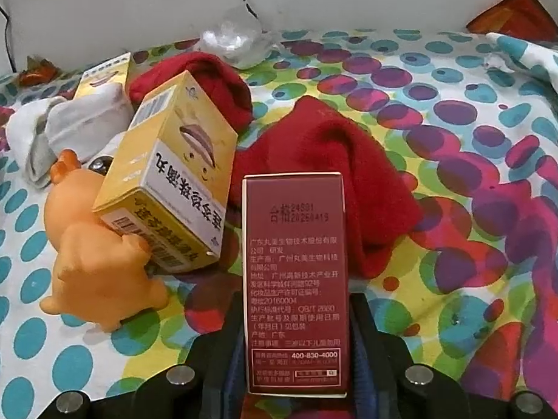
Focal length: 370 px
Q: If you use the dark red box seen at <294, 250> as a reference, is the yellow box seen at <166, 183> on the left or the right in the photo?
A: Left.
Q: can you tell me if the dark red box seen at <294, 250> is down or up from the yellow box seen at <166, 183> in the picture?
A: Down.
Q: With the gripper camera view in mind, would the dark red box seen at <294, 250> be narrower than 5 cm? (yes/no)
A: Yes.
